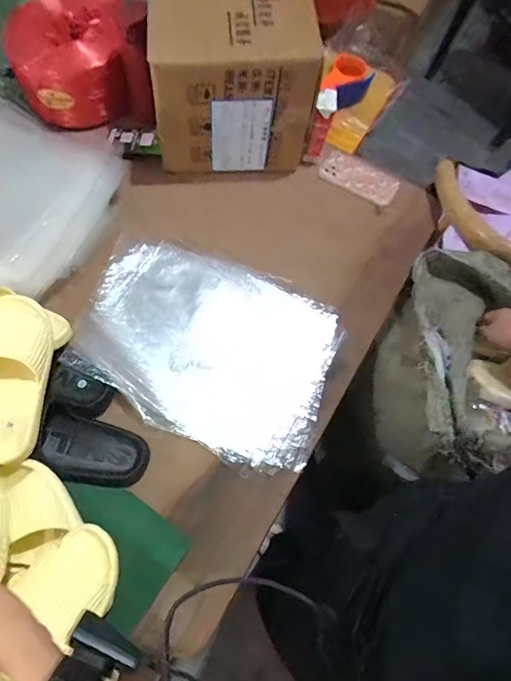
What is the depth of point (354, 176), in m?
0.893
